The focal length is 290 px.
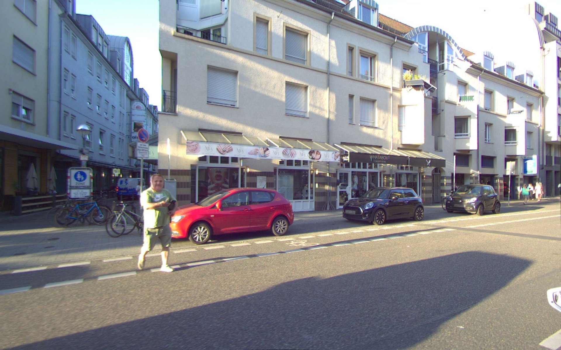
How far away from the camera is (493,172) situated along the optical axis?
2576cm

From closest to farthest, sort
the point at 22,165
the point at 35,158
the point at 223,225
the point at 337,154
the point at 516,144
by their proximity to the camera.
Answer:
the point at 223,225 < the point at 337,154 < the point at 22,165 < the point at 35,158 < the point at 516,144

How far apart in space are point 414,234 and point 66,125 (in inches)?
969

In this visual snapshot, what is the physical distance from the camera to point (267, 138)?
1406 centimetres

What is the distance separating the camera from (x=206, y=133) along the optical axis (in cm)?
1265

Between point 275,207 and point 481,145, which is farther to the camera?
point 481,145

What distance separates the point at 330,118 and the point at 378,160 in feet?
11.6

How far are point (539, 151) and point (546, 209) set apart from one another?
755 inches

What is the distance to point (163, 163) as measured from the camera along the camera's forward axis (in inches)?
460

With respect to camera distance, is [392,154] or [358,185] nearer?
[392,154]

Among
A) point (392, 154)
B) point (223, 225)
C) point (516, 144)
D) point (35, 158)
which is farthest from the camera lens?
point (516, 144)

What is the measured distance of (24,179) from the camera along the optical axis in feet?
50.2

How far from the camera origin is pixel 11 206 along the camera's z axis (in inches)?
627

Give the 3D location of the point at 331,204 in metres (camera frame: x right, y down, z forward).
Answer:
(2.71, 1.44, 15.91)

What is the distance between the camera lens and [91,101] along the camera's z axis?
26.0 metres

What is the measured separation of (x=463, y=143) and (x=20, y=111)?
29.9 meters

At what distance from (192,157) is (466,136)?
20530mm

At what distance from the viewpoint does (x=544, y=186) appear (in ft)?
105

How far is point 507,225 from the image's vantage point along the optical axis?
9841mm

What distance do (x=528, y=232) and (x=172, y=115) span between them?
42.1 ft

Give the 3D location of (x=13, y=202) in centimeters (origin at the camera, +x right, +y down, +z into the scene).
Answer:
(-1258, 114, 1347)

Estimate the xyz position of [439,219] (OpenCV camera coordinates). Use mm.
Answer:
(6507, 1698, 11943)

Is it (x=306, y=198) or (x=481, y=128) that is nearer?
(x=306, y=198)
